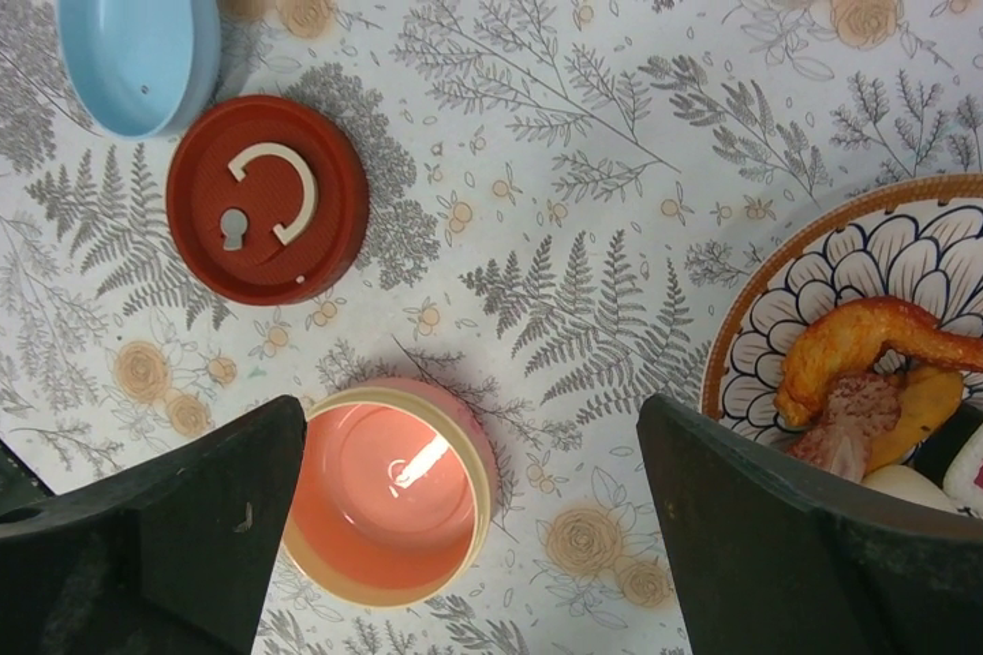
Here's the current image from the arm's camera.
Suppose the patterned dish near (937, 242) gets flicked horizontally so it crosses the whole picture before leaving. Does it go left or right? left
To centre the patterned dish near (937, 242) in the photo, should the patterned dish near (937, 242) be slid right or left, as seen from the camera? left
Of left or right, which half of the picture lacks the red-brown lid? right
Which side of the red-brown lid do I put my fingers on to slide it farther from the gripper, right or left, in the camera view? right
